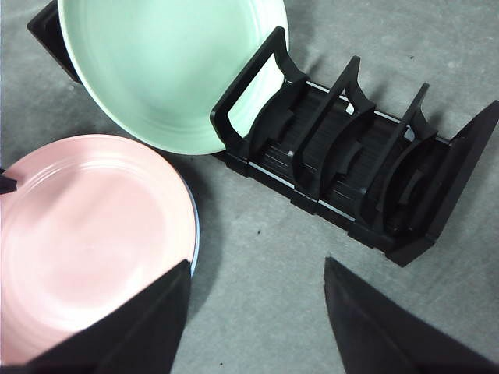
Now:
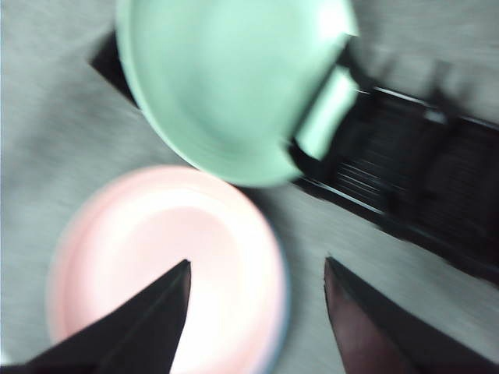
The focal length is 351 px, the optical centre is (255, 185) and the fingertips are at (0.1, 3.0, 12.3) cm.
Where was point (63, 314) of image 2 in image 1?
out of view
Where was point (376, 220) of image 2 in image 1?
[290, 195]
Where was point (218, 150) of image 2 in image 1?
[154, 121]
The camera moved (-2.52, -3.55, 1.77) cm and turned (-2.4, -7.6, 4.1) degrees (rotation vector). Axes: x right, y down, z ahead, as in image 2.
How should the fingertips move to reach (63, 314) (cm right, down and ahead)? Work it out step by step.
In image 1: out of view, so can't triangulate
Estimated depth: about 30.6 cm
Right of the camera = (x - centre x) * depth / focal length = (63 - 255) * 30.6 / 351 = -16.7 cm
Down from the camera = (y - centre y) * depth / focal length = (314 - 185) * 30.6 / 351 = 11.2 cm
From the fingertips = (right, down, depth) - fingertips = (-16.7, 11.2, 30.6) - (0.1, 3.0, 12.3) = (-16.8, 8.2, 18.3) cm
Would the fingertips close on that exact spot? no
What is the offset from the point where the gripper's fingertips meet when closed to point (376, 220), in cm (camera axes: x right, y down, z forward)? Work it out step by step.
In image 1: (290, 195)
Lens distortion: small
Corrected for the turn = (290, 195) rotated by (2.4, 7.6, -4.1) degrees = (338, 176)
Shift in y = 176 - 220 = -44 px
Pixels from centre = 176 - 185 = -9 px
Depth = (focal length * move down - pixels from centre * move ahead) / shift = (351 * (-3.55) - (-9) * 1.77) / (-44) = (-1246.05 - (-15.93)) / (-44) = -1230.12 / (-44) = 28.0 cm
Right of the camera = (x - centre x) * depth / focal length = (376 - 255) * 28.0 / 351 = 9.7 cm
Down from the camera = (y - centre y) * depth / focal length = (220 - 185) * 28.0 / 351 = 2.8 cm
From the fingertips = (right, down, depth) - fingertips = (9.7, 2.8, 28.0) - (0.1, 3.0, 12.3) = (9.6, -0.2, 15.7) cm
Would the fingertips close on that exact spot? no
